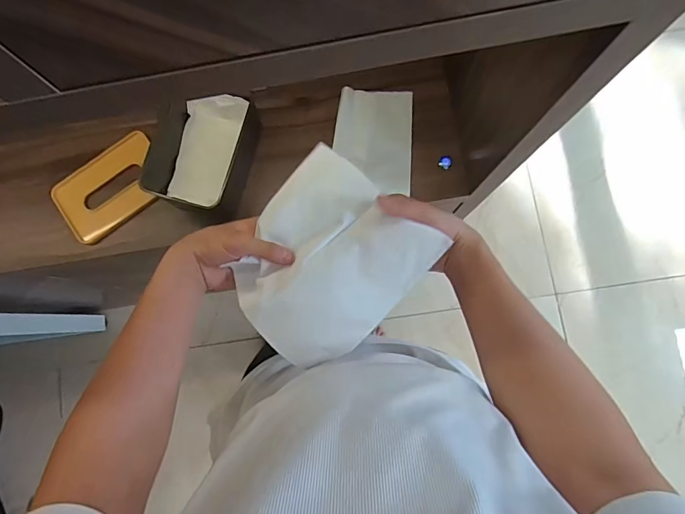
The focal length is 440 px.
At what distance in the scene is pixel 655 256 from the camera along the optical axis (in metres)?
1.431

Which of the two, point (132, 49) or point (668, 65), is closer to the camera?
point (132, 49)

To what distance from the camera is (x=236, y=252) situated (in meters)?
0.445

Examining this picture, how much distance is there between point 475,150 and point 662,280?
3.771 feet

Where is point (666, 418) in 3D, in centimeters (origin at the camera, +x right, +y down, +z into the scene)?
(98.5, 49.4, 140.2)

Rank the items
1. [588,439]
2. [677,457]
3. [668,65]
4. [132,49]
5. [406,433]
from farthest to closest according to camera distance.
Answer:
[668,65] → [677,457] → [588,439] → [406,433] → [132,49]

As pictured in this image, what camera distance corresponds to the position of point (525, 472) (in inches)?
12.60

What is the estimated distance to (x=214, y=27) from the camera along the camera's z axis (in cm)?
23.5

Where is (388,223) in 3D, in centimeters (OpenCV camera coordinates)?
(4.5, -3.4, 44.8)

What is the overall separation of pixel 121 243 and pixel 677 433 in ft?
5.273

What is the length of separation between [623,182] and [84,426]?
1842 millimetres

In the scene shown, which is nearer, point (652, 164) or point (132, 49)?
point (132, 49)

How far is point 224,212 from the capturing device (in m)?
0.703

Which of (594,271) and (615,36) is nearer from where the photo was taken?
(615,36)

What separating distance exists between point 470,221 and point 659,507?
1166mm

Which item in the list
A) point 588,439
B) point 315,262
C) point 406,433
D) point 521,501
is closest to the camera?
point 521,501

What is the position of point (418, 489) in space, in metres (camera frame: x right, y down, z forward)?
(0.046, 0.141, 0.273)

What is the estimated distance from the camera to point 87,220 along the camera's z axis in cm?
73.7

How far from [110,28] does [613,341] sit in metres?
1.513

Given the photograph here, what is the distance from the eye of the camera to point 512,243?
57.71 inches

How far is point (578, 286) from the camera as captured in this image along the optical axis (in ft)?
4.646

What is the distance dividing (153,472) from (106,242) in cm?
46.2

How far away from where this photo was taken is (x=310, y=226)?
0.460 m
